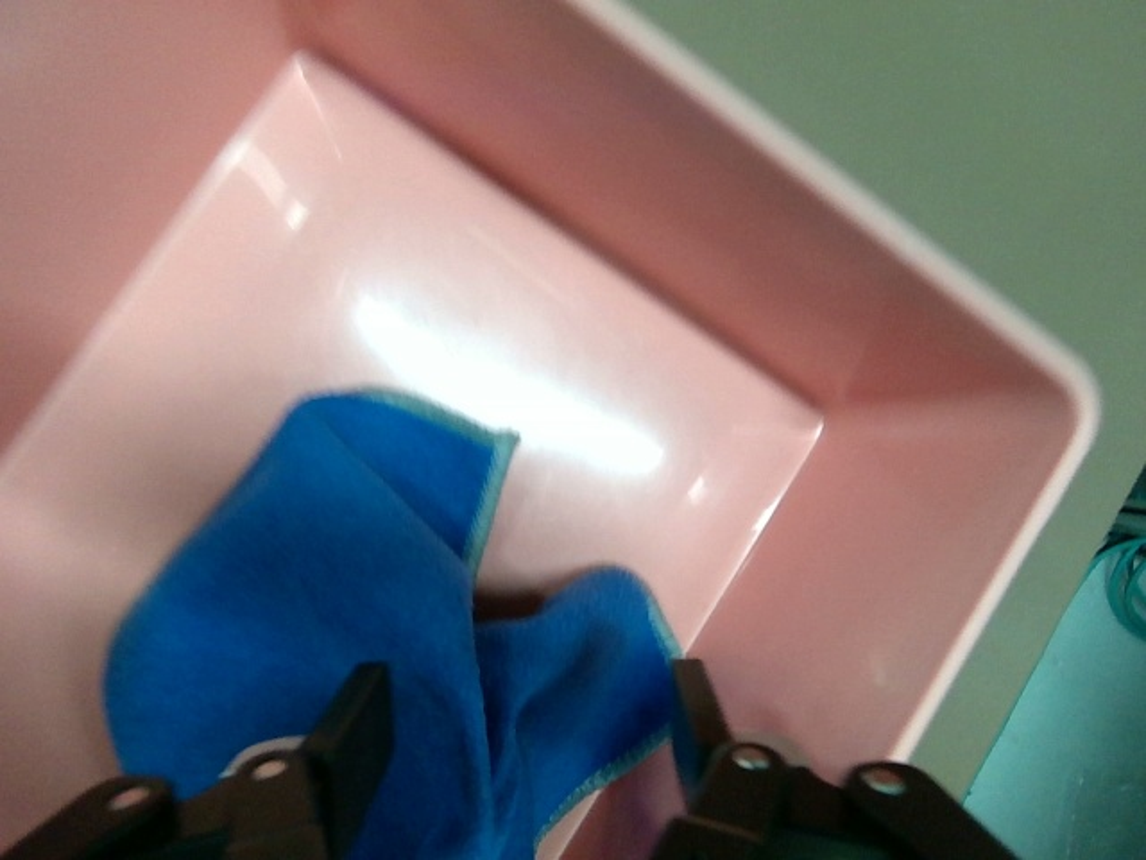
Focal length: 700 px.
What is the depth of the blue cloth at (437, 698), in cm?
18.8
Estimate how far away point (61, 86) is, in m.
0.159
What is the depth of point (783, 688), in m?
0.190
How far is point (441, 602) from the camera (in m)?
0.171
